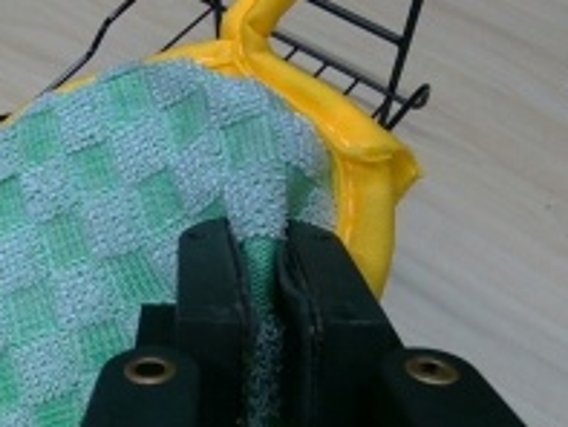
the depth at the pot holder at (76, 249) in cm?
about 12.2cm

The rack at (356, 18) is how far from the camera in cm?
about 28.6cm

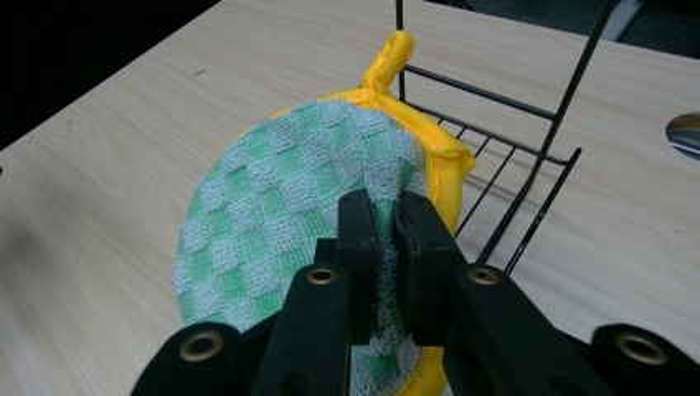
the depth at point (66, 266) in cm?
about 28.4cm

The cloth at (281, 205) is how far from the camera in cm?
about 12.6cm

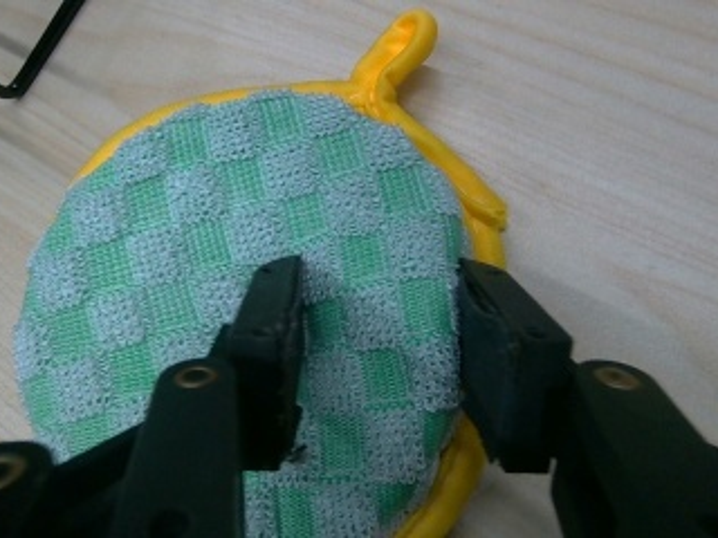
the depth at the pot holder at (229, 236) in cm?
about 10.6cm

Point (319, 415) is how far from the camera in cm?
about 8.9cm

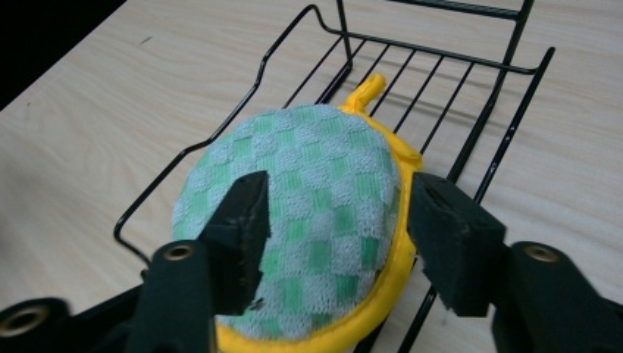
the depth at point (535, 219) in cm?
about 16.4cm

Point (554, 237) is how far from the camera in cm?
about 15.8cm

